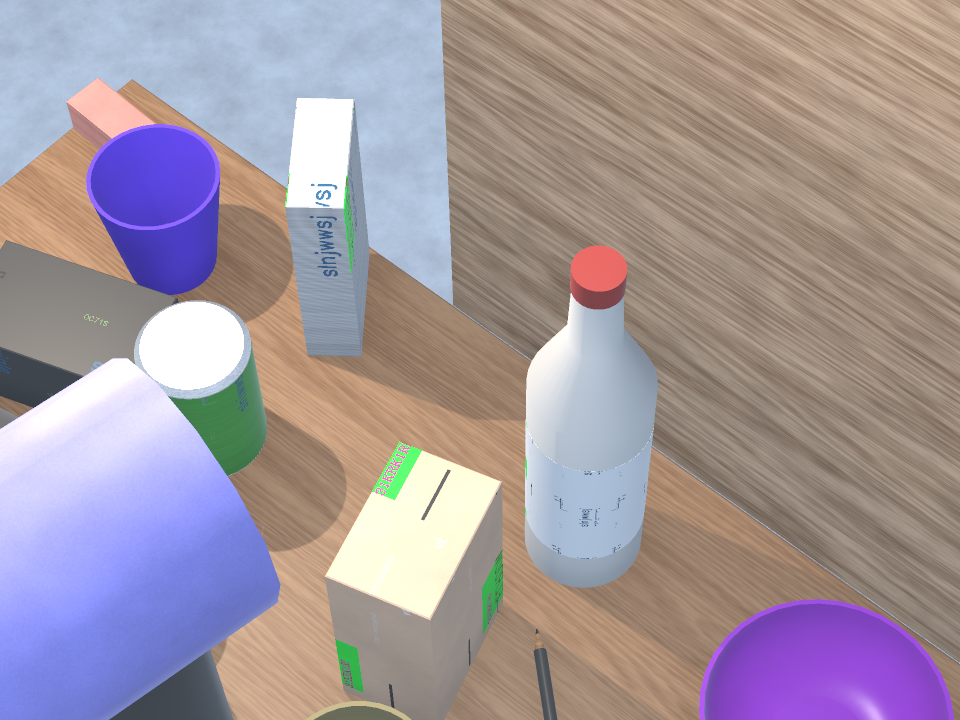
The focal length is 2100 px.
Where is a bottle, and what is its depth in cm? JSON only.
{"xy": [589, 433], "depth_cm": 118.7}
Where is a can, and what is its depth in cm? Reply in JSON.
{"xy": [208, 376], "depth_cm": 130.6}
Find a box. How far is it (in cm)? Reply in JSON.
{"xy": [418, 583], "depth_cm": 117.3}
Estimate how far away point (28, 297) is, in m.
1.389
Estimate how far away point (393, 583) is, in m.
1.173
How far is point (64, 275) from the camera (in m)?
1.398
